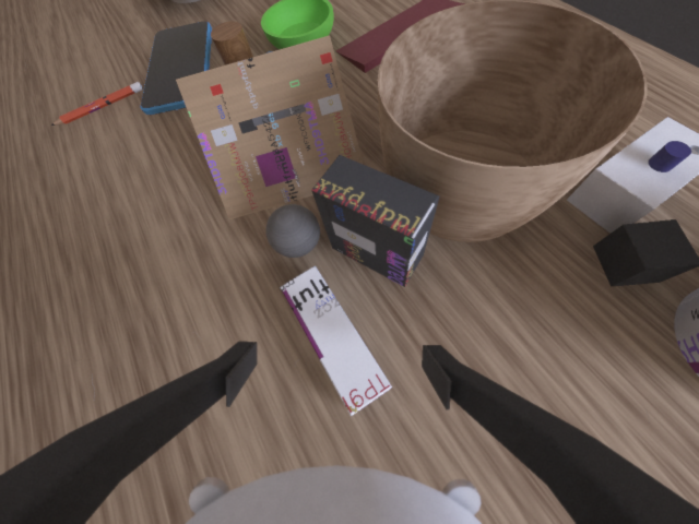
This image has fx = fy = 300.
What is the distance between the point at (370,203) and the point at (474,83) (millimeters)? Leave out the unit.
160
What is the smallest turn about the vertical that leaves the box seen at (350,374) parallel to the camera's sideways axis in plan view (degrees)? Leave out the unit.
58
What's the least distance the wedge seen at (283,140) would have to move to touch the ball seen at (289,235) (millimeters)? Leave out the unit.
28
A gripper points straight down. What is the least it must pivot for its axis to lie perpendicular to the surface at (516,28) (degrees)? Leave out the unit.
89
